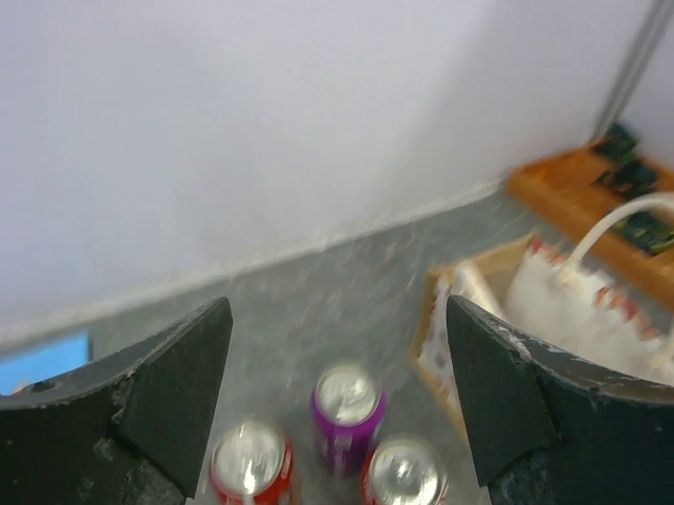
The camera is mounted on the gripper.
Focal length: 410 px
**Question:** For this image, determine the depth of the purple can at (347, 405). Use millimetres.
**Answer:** 338 millimeters

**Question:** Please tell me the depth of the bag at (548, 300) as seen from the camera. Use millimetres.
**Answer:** 433 millimeters

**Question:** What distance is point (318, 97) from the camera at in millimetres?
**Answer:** 492 millimeters

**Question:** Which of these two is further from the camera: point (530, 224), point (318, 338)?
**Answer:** point (530, 224)

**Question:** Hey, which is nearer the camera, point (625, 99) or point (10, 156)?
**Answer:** point (10, 156)

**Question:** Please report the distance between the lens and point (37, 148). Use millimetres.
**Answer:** 403 millimeters

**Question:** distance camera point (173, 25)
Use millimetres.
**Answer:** 385 millimeters

